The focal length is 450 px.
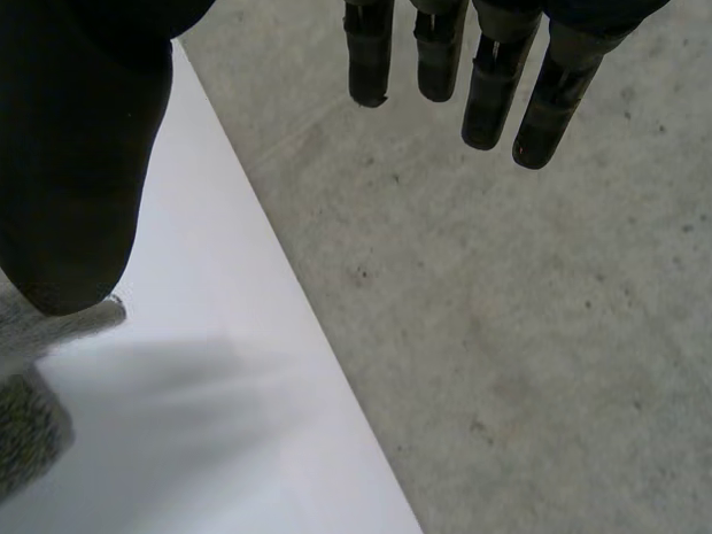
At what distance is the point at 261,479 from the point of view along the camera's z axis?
0.344m

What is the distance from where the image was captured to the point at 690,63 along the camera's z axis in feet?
1.384

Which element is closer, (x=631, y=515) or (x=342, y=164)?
(x=631, y=515)

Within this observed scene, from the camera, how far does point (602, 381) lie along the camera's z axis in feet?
1.410

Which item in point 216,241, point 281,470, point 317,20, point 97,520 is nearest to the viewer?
point 97,520

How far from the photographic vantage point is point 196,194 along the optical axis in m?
0.479

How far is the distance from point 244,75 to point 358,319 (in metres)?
0.378

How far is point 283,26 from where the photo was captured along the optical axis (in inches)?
23.82

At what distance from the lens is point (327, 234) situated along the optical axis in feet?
1.816

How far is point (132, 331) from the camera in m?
0.321

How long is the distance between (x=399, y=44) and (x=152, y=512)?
523 millimetres

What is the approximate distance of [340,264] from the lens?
0.543m

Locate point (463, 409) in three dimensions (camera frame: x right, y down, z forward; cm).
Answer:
(11.2, 14.9, 47.6)

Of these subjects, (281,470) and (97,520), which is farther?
(281,470)

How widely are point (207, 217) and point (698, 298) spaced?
47.4cm

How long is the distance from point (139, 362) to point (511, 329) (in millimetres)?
345

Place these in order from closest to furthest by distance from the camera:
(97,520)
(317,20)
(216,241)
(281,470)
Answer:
(97,520), (281,470), (216,241), (317,20)

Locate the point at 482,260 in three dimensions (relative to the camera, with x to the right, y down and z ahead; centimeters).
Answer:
(13.4, -0.7, 48.1)

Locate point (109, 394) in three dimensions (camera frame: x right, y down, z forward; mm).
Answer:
(-155, 80, 282)

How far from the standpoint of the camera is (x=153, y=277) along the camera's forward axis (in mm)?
364

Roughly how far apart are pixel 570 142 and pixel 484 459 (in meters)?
0.334

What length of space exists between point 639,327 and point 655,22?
0.296 metres

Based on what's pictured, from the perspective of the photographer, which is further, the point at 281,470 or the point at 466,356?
the point at 466,356
